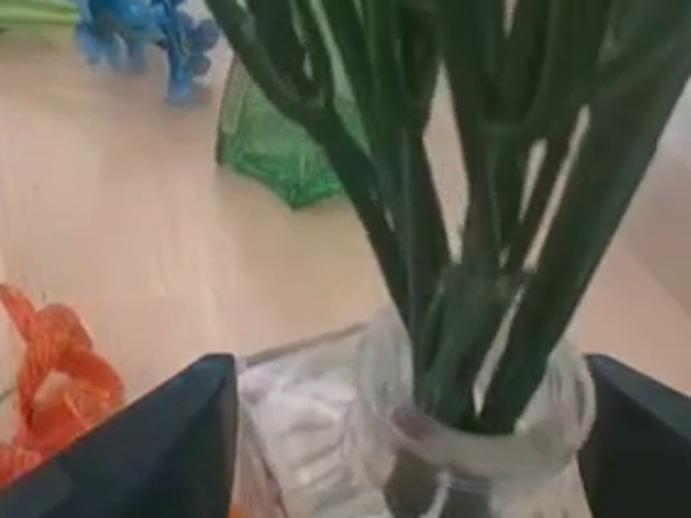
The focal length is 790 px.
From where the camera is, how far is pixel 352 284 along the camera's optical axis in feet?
0.767

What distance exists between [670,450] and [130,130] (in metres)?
0.233

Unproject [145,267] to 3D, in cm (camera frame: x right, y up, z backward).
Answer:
(-5.8, -0.2, -23.0)

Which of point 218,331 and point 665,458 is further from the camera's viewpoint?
point 218,331

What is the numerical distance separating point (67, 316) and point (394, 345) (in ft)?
0.412

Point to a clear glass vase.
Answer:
[455,485]

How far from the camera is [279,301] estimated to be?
0.226m

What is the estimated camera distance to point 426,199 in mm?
86

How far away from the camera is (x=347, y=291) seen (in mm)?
232

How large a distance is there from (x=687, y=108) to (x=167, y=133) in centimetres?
21.1

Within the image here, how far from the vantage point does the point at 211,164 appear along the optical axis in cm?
26.9

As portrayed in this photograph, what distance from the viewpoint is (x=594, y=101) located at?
77 mm

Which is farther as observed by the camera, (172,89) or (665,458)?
(172,89)

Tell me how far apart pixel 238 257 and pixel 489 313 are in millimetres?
156

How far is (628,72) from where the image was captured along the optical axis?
0.076 m

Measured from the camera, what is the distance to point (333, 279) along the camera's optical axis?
235mm

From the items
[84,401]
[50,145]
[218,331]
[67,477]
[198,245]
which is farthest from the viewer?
[50,145]

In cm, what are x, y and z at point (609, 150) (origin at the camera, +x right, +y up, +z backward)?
(2.7, 1.1, -8.0)
